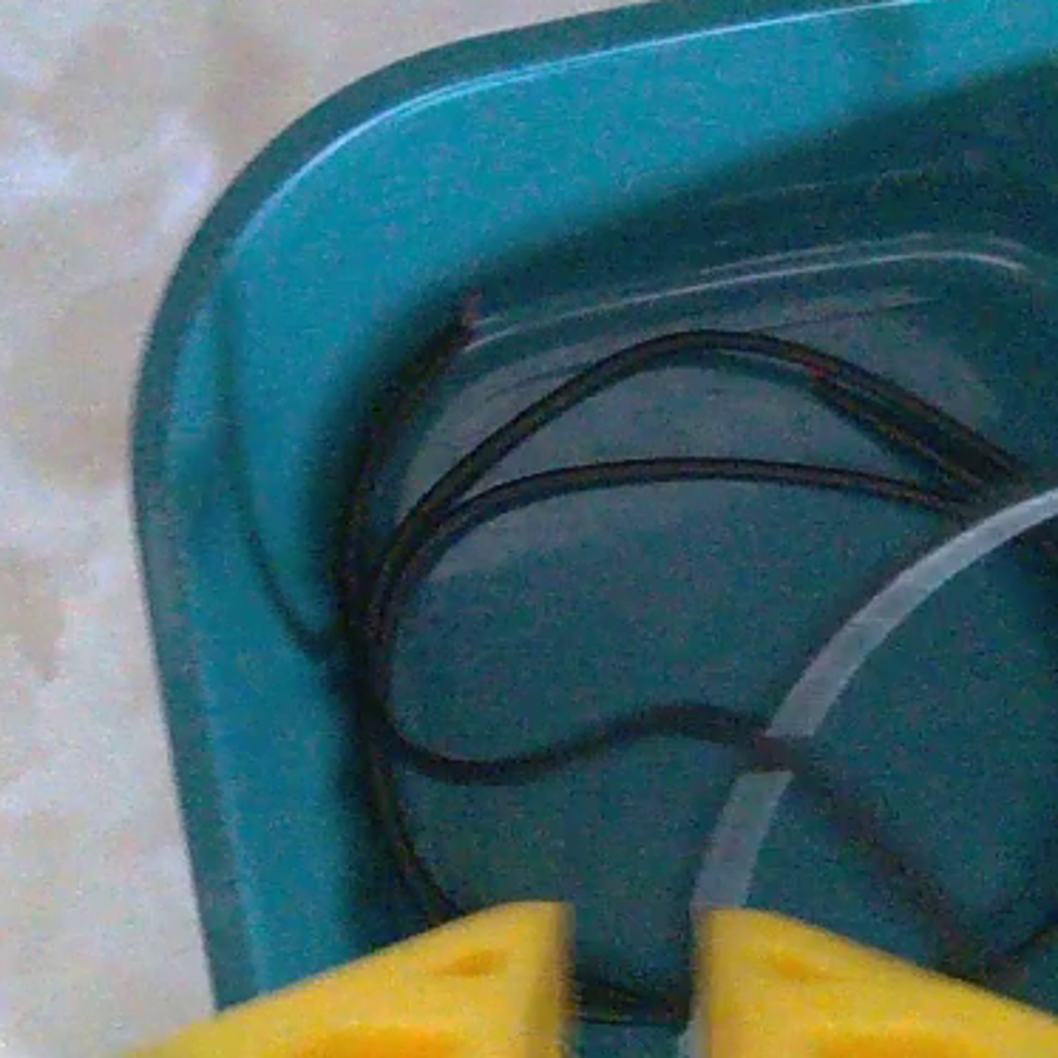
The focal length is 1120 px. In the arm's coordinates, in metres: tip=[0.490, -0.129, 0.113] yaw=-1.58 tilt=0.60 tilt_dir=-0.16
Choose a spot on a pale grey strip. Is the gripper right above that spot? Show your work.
Pale grey strip: pixel (968, 546)
Where the gripper would land: (578, 840)
Error right in the picture ≈ 0.066 m
Error up in the picture ≈ 0.049 m
Picture right, in the arm's axes = (cos(yaw), sin(yaw)) = (cos(-1.58), sin(-1.58)) = (-0.009, -1.000)
Picture up, in the arm's axes = (-sin(yaw), cos(yaw)) = (1.000, -0.009)
Move = error right × picture right + error up × picture up = 0.066 × (-0.009, -1.000) + 0.049 × (1.000, -0.009) = (0.048, -0.066) m
Target = tip + move = (0.490, -0.129) + (0.048, -0.066) = (0.538, -0.195) m
Length of the move = √(0.048² + (-0.066)²) = 0.082 m
Lined up (within 0.02 m)? 0.082 ≥ 0.02, so no
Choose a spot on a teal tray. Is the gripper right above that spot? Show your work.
Teal tray: pixel (194, 435)
Where the gripper would land: (578, 840)
Error right in the picture ≈ -0.045 m
Error up in the picture ≈ 0.051 m
Picture right, in the arm's axes = (cos(yaw), sin(yaw)) = (cos(-1.58), sin(-1.58)) = (-0.009, -1.000)
Picture up, in the arm's axes = (-sin(yaw), cos(yaw)) = (1.000, -0.009)
Move = error right × picture right + error up × picture up = -0.045 × (-0.009, -1.000) + 0.051 × (1.000, -0.009) = (0.051, 0.045) m
Target = tip + move = (0.490, -0.129) + (0.051, 0.045) = (0.541, -0.084) m
Length of the move = √(0.051² + 0.045²) = 0.068 m
Lined up (within 0.02 m)? 0.068 ≥ 0.02, so no
